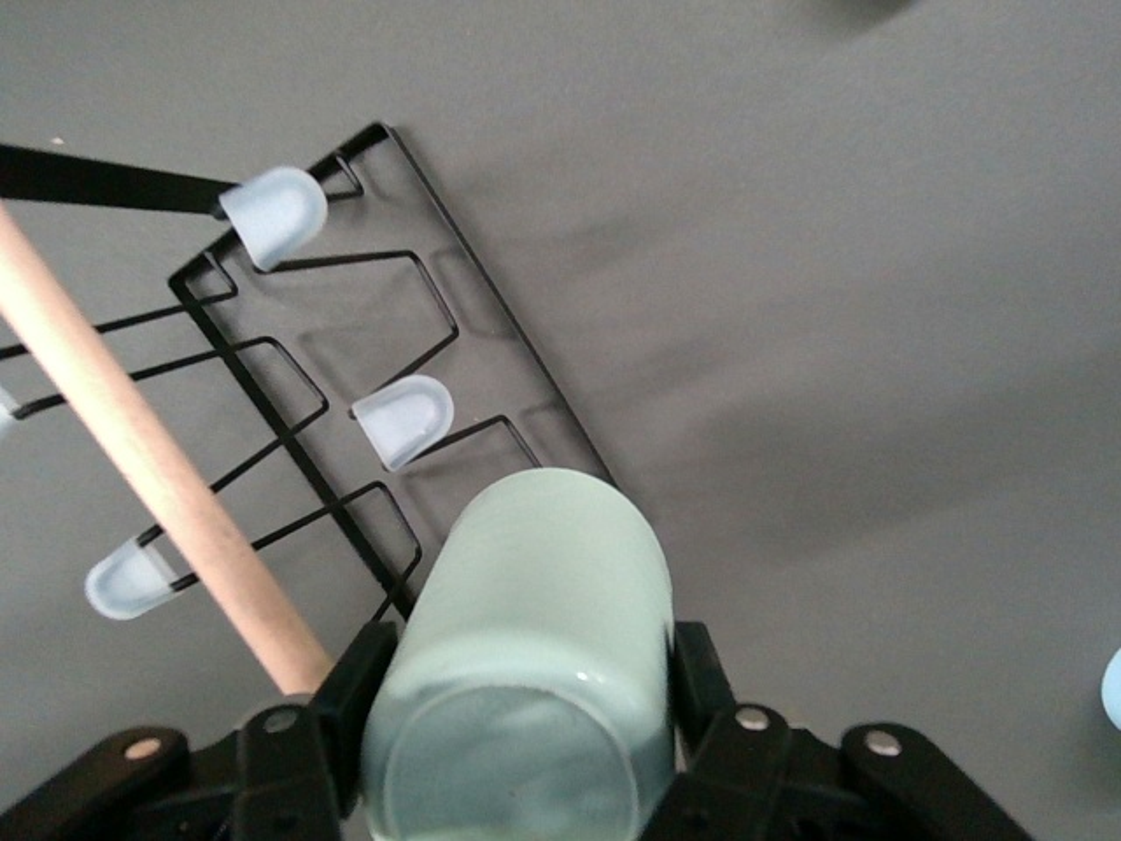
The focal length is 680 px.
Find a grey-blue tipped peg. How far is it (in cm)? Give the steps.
Location: (403, 423)
Edge pixels: (369, 441), (448, 391)
Span in pixels = sqrt((448 - 369)^2 + (441 - 391)^2) = 93 px
Physical span: about 2.7 cm
Depth = focal length * physical span / span in pixels = 680 * 2.7 / 93 = 19.7 cm
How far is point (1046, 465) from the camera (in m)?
0.33
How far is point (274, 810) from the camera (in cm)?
8.7
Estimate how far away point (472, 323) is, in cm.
32.8
